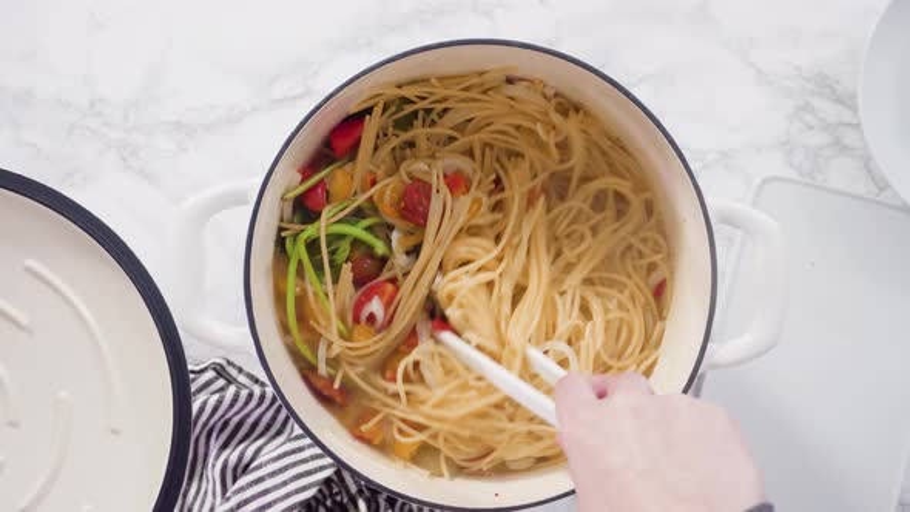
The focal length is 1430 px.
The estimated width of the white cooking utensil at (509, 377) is 0.03m.
